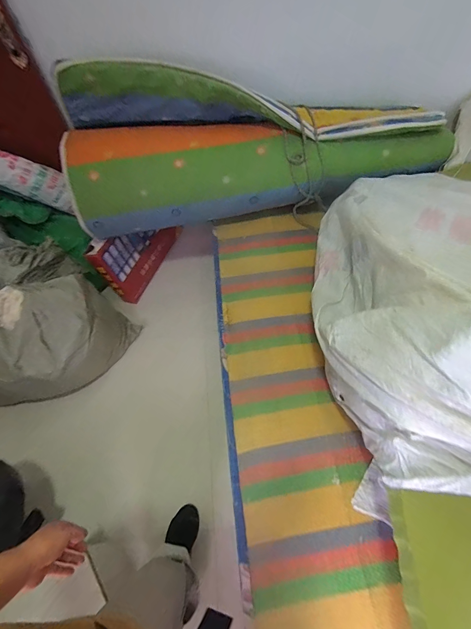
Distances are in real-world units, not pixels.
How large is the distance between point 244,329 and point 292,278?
1.057 ft

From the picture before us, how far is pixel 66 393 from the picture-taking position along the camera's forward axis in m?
1.349

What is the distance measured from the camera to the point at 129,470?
1271mm

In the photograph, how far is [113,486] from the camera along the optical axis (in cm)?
123.9

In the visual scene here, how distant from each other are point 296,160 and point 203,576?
4.933 feet

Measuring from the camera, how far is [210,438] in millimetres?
1279

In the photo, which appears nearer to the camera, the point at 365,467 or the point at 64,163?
the point at 365,467

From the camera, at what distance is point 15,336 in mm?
1100

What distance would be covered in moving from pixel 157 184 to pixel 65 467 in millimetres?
1206

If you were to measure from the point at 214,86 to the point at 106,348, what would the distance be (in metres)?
1.094

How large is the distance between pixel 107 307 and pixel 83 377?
31.7 cm

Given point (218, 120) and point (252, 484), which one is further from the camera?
point (218, 120)

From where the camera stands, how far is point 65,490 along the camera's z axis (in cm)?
123.4

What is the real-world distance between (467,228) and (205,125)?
1.001 m

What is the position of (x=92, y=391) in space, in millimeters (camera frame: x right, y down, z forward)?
(-660, 353, 1433)

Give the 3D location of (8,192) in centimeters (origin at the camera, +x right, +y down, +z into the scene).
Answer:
(-98.2, -52.6, 134.2)

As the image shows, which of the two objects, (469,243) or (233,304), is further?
(233,304)

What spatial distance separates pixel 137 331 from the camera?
1529mm

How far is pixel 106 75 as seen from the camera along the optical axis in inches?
40.66

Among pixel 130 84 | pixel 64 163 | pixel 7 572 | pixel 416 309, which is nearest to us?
pixel 7 572

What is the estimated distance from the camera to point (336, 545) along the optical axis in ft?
2.532

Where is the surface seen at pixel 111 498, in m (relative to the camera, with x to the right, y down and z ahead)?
(-0.483, 0.719, 1.213)

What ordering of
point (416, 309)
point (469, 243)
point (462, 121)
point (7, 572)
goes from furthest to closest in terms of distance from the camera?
1. point (462, 121)
2. point (469, 243)
3. point (416, 309)
4. point (7, 572)
